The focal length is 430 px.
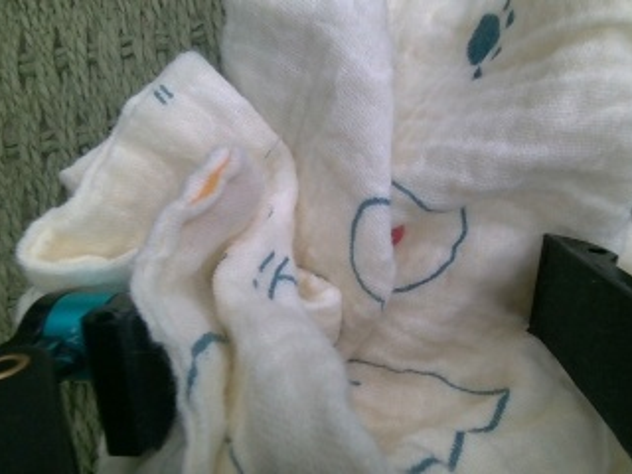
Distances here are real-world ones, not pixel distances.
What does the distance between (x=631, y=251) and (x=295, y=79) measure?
0.265 feet

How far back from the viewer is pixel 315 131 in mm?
89

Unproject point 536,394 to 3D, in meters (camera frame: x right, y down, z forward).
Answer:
(0.045, 0.032, 0.086)

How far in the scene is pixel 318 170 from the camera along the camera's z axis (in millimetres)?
90

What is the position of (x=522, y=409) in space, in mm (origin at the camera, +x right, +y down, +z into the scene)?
(42, 35, 85)

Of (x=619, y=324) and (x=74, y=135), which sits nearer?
(x=619, y=324)

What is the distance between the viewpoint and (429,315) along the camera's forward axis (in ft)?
0.300

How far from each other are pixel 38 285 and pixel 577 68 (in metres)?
0.117

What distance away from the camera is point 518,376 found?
88 mm

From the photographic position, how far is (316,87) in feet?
0.289

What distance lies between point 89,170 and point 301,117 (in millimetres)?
46

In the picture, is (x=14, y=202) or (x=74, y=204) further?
(x=14, y=202)

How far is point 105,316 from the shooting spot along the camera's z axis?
70mm

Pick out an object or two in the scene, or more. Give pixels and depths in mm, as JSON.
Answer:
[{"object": "bunched cloth", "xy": [348, 198], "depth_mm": 87}]

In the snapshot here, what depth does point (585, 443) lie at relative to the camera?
8.2 centimetres

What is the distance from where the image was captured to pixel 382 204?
0.086 m

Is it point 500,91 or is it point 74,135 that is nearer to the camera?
point 500,91
